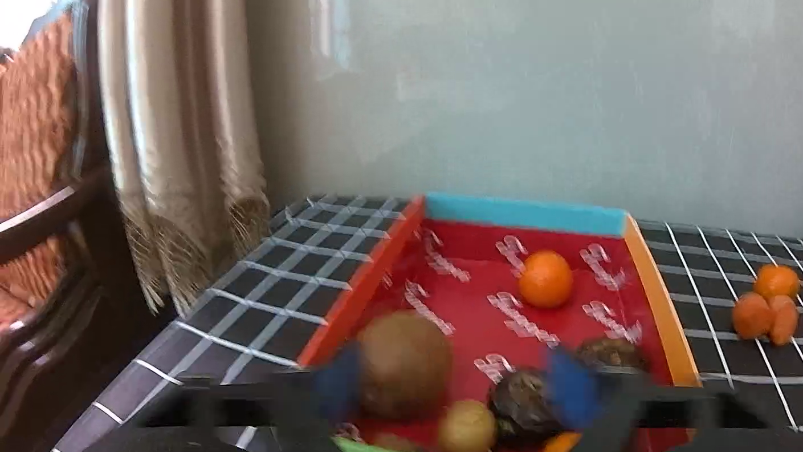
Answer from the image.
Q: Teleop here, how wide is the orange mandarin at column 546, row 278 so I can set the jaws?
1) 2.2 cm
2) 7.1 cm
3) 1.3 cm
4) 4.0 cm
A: 4
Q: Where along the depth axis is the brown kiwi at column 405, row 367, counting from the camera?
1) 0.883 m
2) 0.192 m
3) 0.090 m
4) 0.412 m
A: 2
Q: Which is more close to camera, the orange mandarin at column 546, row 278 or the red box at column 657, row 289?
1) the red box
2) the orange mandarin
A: 1
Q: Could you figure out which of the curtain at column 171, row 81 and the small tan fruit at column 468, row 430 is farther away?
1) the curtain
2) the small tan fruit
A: 1
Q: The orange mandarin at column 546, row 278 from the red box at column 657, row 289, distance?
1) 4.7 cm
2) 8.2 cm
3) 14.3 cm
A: 2
